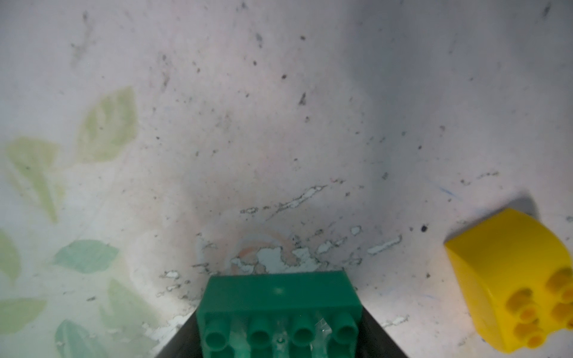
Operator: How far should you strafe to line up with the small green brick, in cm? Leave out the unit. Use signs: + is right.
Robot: 0.4
